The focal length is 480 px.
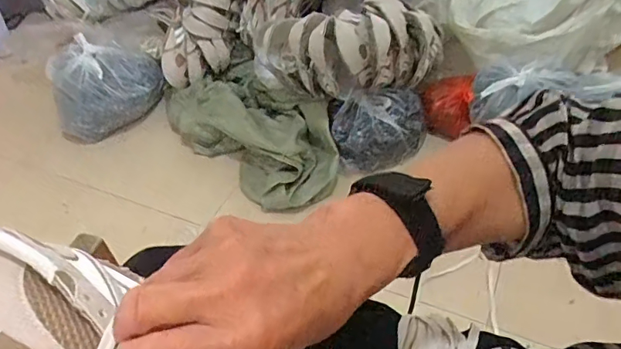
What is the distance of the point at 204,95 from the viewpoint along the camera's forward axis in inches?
50.43

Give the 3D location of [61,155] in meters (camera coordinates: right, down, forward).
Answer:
(-0.669, -0.051, 1.287)

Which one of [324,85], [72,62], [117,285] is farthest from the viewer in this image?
[72,62]

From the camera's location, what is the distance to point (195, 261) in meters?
0.22

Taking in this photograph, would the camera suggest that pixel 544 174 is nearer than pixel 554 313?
Yes

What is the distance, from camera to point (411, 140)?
3.646ft

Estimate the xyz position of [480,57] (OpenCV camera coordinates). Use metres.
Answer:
(0.405, -0.278, 1.138)

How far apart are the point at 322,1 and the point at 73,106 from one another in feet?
2.30

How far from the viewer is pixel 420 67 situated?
1.12 m

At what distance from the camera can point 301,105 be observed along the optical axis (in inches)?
45.09

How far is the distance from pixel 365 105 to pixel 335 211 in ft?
2.81

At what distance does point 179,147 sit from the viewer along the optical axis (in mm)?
1256

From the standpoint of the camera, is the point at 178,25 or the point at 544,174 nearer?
the point at 544,174

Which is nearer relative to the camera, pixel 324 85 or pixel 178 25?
pixel 324 85

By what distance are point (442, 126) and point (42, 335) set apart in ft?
3.40

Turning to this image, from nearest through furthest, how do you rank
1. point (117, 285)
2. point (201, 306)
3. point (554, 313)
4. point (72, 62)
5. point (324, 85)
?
point (201, 306) < point (117, 285) < point (554, 313) < point (324, 85) < point (72, 62)

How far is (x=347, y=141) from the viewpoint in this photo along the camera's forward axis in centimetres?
109.8

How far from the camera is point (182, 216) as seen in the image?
3.552 ft

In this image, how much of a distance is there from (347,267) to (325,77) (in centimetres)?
84.1

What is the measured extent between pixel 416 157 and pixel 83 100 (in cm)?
86.0

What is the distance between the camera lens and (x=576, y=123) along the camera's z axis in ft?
0.98

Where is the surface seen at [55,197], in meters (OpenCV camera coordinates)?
(-0.623, 0.056, 1.172)

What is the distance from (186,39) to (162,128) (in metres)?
0.26
